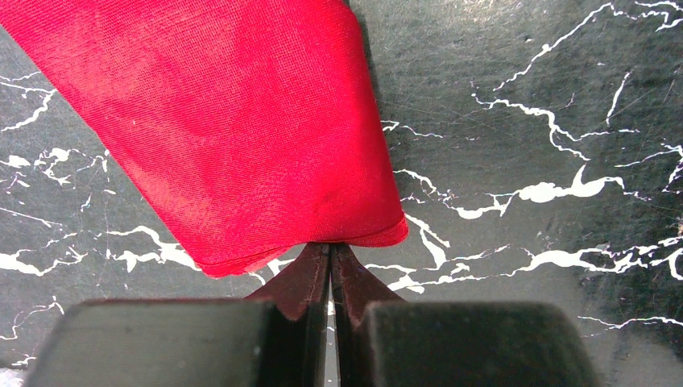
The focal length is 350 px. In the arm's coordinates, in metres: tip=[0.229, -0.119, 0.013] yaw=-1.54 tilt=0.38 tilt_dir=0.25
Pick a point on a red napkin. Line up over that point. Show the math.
Red napkin: pixel (217, 88)
Spot straight below the gripper: (329, 236)
Offset right in the picture: about -0.032 m
Offset up in the picture: about 0.065 m
Picture right, in the arm's axes = (cos(yaw), sin(yaw)) = (cos(-1.54), sin(-1.54)) = (0.031, -1.000)
Picture up, in the arm's axes = (-sin(yaw), cos(yaw)) = (1.000, 0.031)
Move = offset right * picture right + offset up * picture up = -0.032 * (0.031, -1.000) + 0.065 * (1.000, 0.031) = (0.064, 0.034) m
Goal = tip + move = (0.229, -0.119) + (0.064, 0.034) = (0.293, -0.085) m
Length of the move = sqrt(0.064^2 + 0.034^2) = 0.072 m
Lined up before the move (within 0.02 m)? 0.072 >= 0.02, so no
